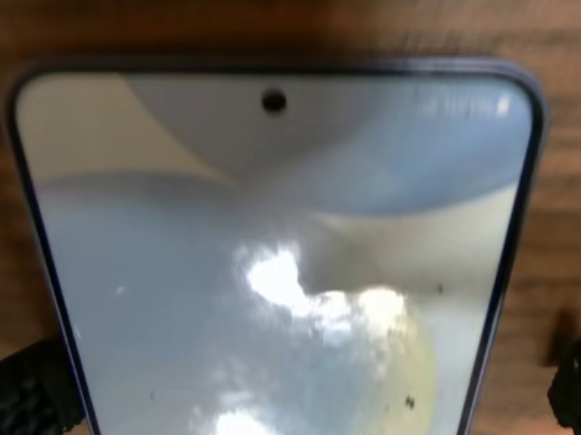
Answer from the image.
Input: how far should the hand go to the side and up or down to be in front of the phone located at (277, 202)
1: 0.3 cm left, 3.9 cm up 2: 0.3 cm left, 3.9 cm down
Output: 1
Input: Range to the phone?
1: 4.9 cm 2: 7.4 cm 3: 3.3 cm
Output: 2
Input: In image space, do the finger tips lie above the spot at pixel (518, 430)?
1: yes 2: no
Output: 1
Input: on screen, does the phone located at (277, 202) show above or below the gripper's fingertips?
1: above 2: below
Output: 1
